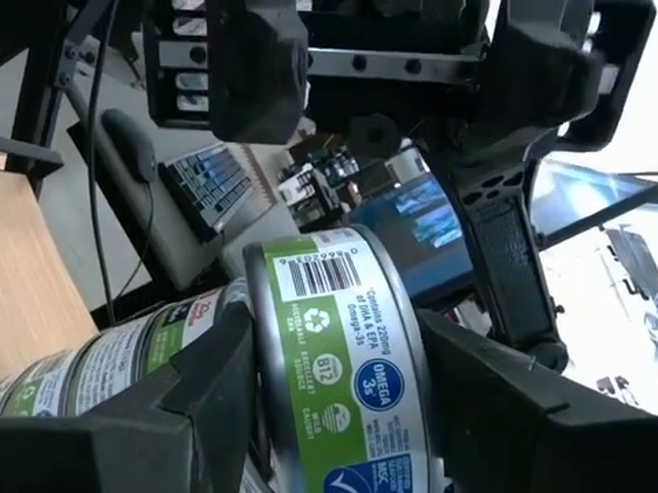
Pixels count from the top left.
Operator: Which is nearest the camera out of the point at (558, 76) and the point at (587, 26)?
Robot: point at (558, 76)
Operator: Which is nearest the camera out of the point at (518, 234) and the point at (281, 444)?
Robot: point at (281, 444)
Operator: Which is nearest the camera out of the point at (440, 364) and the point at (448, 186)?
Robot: point at (440, 364)
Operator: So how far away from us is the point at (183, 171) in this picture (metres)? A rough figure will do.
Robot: 0.77
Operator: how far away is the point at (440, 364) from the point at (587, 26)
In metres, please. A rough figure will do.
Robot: 0.14
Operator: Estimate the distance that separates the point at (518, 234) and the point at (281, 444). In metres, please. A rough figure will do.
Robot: 0.26
